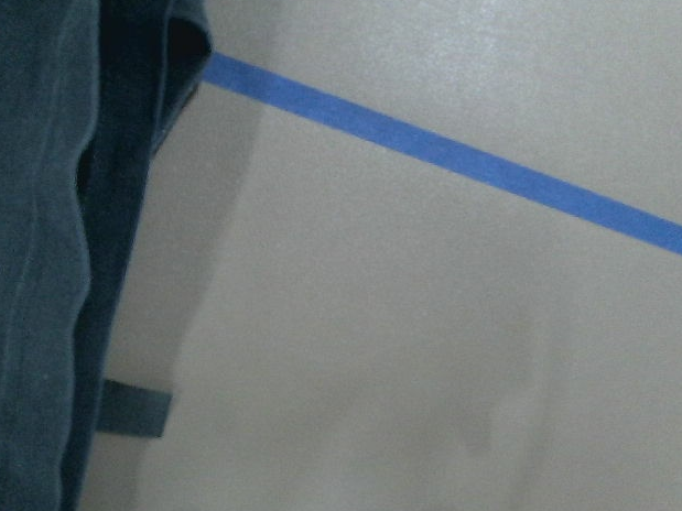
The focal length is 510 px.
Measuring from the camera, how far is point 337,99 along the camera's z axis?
16.6 centimetres

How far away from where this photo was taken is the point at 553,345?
0.594 ft

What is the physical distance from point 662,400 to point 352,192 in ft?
0.456

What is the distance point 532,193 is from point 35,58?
0.525ft

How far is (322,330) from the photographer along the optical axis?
0.555ft

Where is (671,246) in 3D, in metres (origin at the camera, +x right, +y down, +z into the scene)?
(0.121, -0.003, 0.186)

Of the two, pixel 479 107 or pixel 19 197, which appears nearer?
pixel 19 197

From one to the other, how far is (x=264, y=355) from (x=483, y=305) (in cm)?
7.6

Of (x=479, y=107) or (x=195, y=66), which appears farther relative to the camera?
(x=479, y=107)

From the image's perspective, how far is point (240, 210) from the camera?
16.4 centimetres

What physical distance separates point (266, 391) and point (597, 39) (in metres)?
0.167

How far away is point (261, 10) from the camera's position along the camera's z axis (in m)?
0.161

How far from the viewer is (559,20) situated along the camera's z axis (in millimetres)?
176

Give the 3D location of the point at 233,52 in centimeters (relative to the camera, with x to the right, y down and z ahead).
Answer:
(-3.4, -6.4, 16.1)

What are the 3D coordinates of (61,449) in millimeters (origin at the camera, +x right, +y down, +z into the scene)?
(-81, 56, 147)

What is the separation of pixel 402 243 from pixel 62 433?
0.387 ft

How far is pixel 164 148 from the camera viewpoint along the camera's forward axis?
0.160m

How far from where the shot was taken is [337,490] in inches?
6.81

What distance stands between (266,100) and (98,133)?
51 mm

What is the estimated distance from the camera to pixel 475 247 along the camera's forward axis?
17.5 cm
